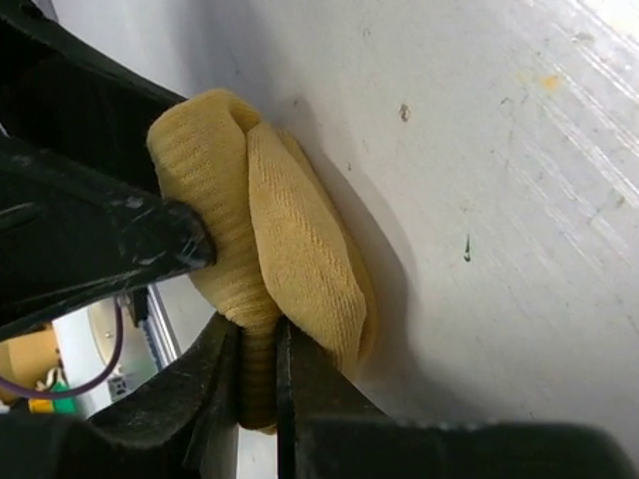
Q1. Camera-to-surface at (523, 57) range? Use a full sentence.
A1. Along the camera's viewing axis, the surface at (523, 57) is 7.2 centimetres out.

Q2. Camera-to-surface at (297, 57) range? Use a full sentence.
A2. Along the camera's viewing axis, the surface at (297, 57) is 12.4 centimetres out.

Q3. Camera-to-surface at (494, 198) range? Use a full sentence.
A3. Along the camera's viewing axis, the surface at (494, 198) is 8.2 centimetres out.

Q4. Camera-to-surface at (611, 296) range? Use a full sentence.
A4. Along the camera's viewing axis, the surface at (611, 296) is 7.0 centimetres out.

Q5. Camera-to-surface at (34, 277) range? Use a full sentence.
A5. Along the camera's viewing axis, the surface at (34, 277) is 12.2 centimetres out.

